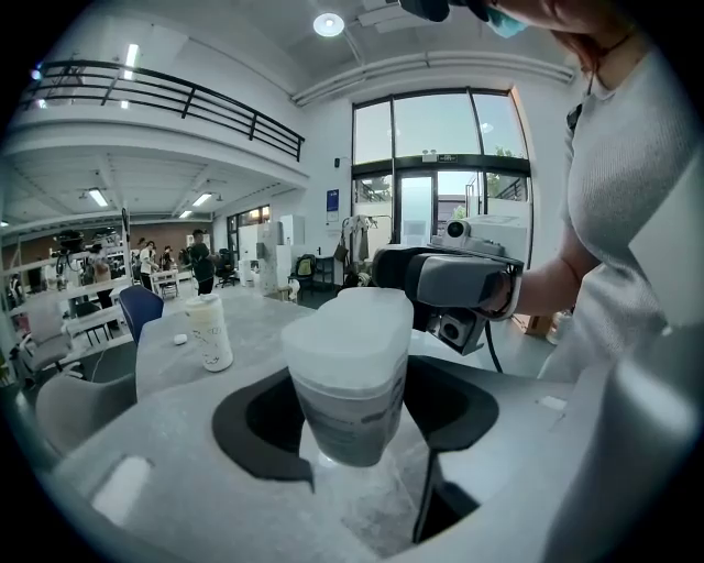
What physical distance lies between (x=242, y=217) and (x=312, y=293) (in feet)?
13.865

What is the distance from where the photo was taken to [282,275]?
356.2cm

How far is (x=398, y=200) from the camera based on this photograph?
3.009m

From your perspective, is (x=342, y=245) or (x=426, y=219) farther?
(x=342, y=245)

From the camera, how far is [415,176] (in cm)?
278.9

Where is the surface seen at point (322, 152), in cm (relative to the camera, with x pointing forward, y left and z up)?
(324.1, 73.0, 284.4)

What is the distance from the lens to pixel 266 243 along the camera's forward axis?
3.736 metres

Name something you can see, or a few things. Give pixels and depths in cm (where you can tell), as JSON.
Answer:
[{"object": "white printed bottle", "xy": [208, 330], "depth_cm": 28.4}, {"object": "cotton swab container", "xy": [350, 400]}, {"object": "frosted translucent lid", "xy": [355, 328]}]

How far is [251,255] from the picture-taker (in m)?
4.776

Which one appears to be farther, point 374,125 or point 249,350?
point 374,125

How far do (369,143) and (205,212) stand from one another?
6.526m

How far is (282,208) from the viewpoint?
157.21 inches

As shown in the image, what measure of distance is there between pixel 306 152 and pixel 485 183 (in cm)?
391.2

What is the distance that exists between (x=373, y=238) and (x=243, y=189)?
3.881 metres

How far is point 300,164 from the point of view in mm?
3249

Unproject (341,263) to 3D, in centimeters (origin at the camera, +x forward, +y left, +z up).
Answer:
(347.5, 27.9, 27.9)

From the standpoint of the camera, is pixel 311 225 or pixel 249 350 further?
pixel 311 225

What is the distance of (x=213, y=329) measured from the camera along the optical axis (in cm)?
29.5
